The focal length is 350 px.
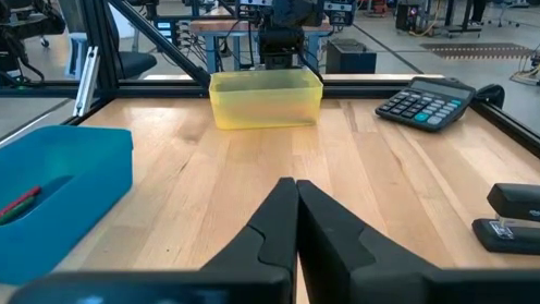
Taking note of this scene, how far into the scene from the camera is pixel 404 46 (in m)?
4.819

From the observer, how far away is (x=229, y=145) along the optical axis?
1.759ft

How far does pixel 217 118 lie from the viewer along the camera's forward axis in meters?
0.583

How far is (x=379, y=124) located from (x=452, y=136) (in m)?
0.117

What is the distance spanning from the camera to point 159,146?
0.529m

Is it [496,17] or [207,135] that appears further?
[496,17]

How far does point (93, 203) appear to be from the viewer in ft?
1.174

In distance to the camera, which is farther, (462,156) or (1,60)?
(1,60)

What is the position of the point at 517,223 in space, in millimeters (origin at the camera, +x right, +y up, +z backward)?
(251, -72, -357)

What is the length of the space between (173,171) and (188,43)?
163.4 cm

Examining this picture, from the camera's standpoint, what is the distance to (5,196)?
1.256ft

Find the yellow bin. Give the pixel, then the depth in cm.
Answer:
(266,100), 57.4 cm

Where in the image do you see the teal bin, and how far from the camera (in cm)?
[24,202], 38.7 cm

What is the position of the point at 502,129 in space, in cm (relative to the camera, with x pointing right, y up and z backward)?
(39.1, 3.9, -58.6)

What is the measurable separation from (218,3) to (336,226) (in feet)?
8.508

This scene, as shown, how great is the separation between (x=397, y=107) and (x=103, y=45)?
1.927 feet

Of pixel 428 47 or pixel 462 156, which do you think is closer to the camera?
pixel 462 156

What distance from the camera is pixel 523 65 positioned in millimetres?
4109

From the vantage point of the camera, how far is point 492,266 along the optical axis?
1.056ft
